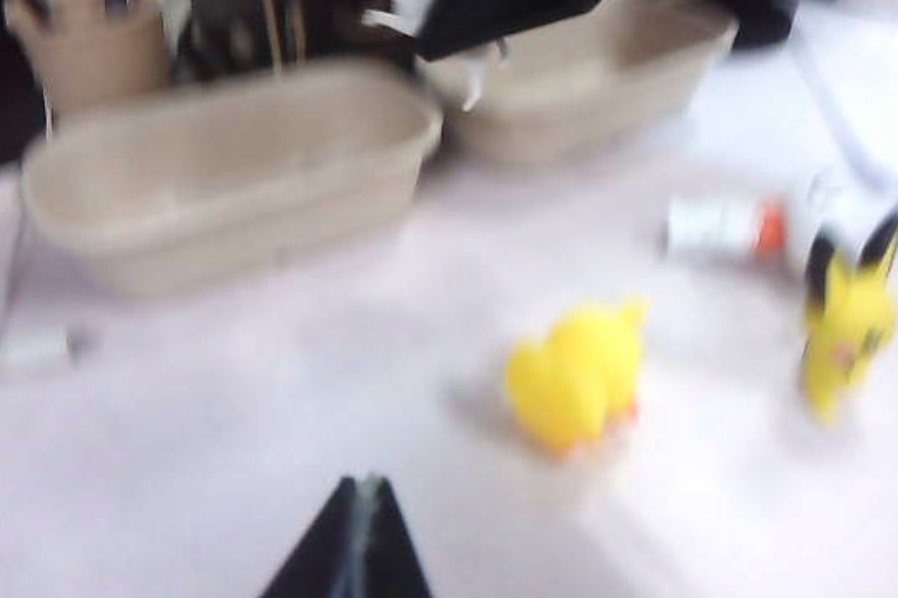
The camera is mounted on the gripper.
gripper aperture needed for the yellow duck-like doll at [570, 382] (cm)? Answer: Around 4.4 centimetres
